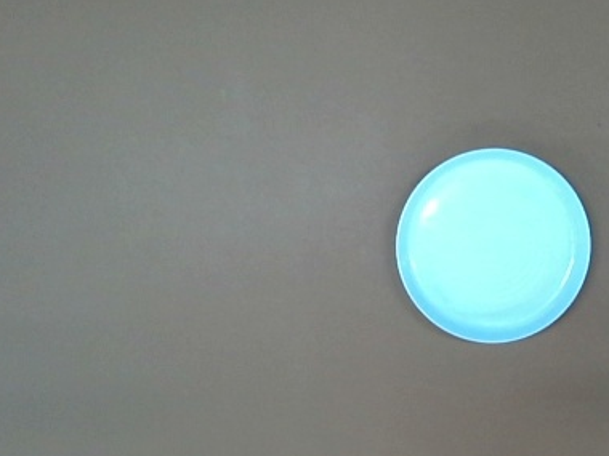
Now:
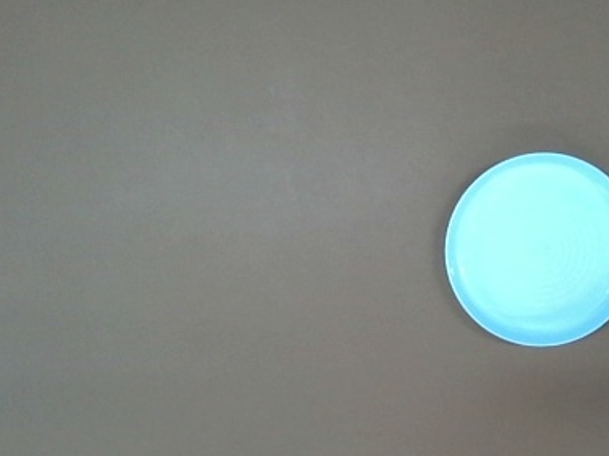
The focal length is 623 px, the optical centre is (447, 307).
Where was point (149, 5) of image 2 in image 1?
[98, 10]
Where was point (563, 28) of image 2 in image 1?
[510, 23]
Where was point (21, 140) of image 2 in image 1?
out of view
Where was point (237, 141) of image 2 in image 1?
[189, 144]
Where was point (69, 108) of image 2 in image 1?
[22, 113]
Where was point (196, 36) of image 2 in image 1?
[145, 39]
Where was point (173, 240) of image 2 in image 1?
[128, 244]
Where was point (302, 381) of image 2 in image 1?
[259, 382]
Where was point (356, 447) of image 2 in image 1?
[315, 447]
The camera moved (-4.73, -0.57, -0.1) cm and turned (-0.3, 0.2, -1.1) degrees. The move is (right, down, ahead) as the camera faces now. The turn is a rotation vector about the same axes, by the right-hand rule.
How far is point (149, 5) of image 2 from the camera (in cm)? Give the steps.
In image 1: (98, 10)
Lens distortion: small
Corrected for the turn = (98, 10) rotated by (0.3, -0.2, 1.1) degrees = (100, -1)
Disparity in x = 100 - 149 = -49 px
Pixels from centre = 100 - 447 = -347 px
Depth = (focal length * move right - pixels from centre * move ahead) / disparity = (623 * (-4.73) - (-347) * (-0.1)) / (-49) = (-2946.79 - 34.7) / (-49) = -2981.49 / (-49) = 60.8 cm
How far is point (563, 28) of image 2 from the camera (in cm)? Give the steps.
In image 1: (510, 23)
Lens distortion: small
Corrected for the turn = (510, 23) rotated by (0.3, -0.2, 1.1) degrees = (513, 20)
Disparity in x = 513 - 563 = -50 px
Pixels from centre = 513 - 447 = 66 px
Depth = (focal length * move right - pixels from centre * move ahead) / disparity = (623 * (-4.73) - 66 * (-0.1)) / (-50) = (-2946.79 - (-6.6)) / (-50) = -2940.19 / (-50) = 58.8 cm
